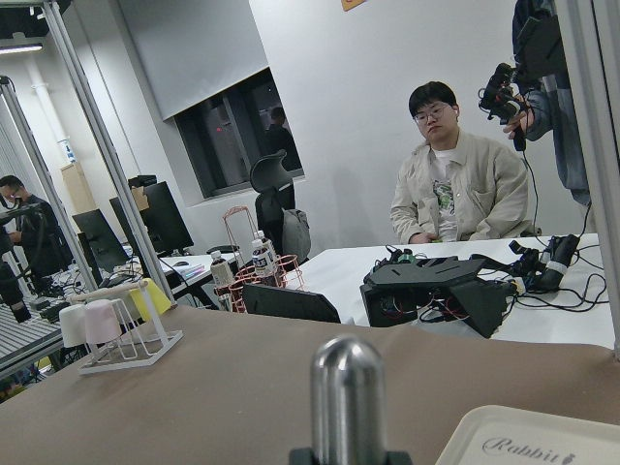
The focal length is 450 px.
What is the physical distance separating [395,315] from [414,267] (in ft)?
0.398

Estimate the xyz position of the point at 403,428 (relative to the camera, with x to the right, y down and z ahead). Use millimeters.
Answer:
(114, 243, 551)

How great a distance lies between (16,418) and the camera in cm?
94.5

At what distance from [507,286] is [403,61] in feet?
6.686

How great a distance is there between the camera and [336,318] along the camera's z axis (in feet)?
3.064

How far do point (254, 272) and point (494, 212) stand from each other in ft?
3.292

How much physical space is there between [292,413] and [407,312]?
44.5cm

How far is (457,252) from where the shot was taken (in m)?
1.361

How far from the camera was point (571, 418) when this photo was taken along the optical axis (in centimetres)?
48.3

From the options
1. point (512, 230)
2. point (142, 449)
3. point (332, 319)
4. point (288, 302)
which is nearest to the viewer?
point (142, 449)

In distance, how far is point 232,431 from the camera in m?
0.658

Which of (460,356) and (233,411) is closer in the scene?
(460,356)

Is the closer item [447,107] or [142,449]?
[142,449]

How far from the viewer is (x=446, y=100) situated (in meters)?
1.883

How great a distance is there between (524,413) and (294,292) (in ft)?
1.968

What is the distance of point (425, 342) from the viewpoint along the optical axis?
72.3 centimetres

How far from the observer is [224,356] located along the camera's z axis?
0.918 m

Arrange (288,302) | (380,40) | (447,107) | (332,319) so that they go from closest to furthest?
(332,319) < (288,302) < (447,107) < (380,40)

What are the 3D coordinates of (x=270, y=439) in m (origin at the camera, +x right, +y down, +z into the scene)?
(-0.055, 0.285, 0.613)

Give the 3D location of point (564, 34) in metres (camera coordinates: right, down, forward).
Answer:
(0.257, -0.200, 0.453)

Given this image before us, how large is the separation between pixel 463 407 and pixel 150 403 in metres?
0.561

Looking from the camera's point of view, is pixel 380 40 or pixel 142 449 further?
pixel 380 40

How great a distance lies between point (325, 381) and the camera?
13.1 cm
